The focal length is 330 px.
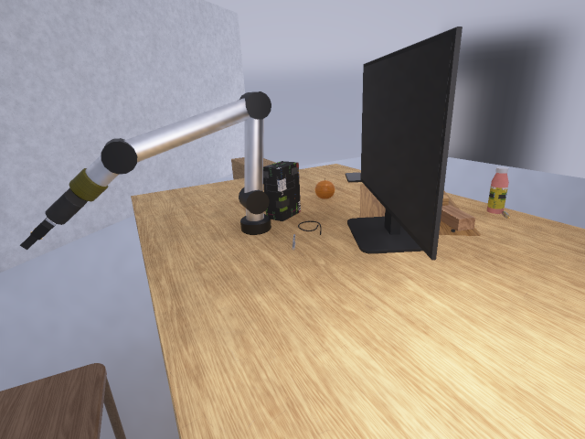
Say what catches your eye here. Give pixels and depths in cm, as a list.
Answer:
- box (282, 189): 97.9 cm
- monitor (407, 144): 66.7 cm
- block (457, 219): 87.0 cm
- bottle (498, 191): 95.7 cm

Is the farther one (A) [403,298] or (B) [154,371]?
(B) [154,371]

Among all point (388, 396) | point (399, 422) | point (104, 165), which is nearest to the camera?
point (399, 422)

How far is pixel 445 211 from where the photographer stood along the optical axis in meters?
0.92

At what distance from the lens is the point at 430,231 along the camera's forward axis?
580 millimetres

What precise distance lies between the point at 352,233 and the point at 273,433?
57.6 cm

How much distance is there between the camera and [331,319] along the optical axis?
55.9 cm

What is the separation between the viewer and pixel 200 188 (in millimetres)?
1428

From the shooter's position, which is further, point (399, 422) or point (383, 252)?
point (383, 252)

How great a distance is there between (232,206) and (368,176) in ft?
1.58

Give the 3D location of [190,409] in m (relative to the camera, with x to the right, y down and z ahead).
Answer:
(-0.126, 0.234, 0.410)

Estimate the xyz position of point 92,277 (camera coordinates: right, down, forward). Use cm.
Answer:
(-148.9, 43.3, 248.0)

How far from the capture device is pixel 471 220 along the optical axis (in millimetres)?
871

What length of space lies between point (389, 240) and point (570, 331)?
0.38 meters

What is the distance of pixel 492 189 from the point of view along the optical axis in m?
0.97

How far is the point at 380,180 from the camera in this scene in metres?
0.88

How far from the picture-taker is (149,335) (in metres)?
1.83

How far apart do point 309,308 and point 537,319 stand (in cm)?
36.7
